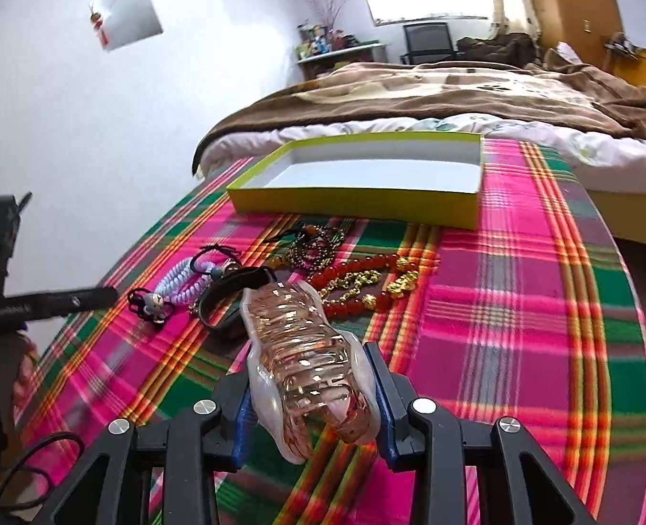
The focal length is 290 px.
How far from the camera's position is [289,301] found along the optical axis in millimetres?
112

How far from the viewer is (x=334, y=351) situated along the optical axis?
0.089 metres

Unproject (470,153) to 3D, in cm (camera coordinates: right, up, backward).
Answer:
(17.3, 12.9, -29.8)

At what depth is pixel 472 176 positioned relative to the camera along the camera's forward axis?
27.5 cm

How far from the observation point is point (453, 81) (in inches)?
38.65

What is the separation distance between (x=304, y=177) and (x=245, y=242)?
0.436 feet

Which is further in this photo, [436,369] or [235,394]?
[436,369]

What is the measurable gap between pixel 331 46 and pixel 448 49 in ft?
3.512

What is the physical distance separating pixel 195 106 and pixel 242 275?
1723 mm

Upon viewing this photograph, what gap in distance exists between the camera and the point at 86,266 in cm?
103.7

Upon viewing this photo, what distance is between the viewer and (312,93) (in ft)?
3.090

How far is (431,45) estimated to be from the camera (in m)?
1.931

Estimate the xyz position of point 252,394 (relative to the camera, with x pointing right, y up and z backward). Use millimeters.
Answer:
(-21, -40, -81)

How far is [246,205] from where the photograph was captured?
0.335 metres

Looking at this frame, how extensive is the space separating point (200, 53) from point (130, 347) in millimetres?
1938

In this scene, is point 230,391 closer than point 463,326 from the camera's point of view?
Yes

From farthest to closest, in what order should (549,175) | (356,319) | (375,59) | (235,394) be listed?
1. (375,59)
2. (549,175)
3. (356,319)
4. (235,394)
